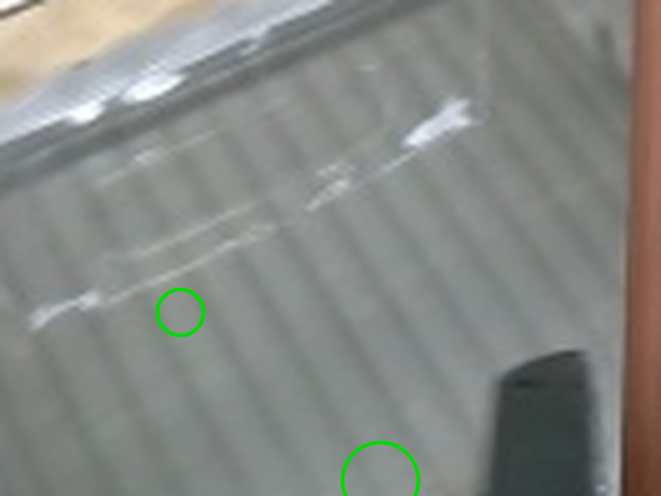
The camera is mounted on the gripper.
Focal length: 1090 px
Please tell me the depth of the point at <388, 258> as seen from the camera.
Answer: 22.3 cm.
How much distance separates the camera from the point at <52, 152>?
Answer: 24.9 cm.
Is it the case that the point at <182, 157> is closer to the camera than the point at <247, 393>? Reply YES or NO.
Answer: NO.
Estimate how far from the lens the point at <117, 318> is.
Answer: 22.5 cm.
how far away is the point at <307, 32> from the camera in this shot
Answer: 25.8 cm.
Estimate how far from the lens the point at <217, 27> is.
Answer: 25.6 cm.
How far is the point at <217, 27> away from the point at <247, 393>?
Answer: 8.8 cm.
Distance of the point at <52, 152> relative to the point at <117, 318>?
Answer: 4.4 cm.
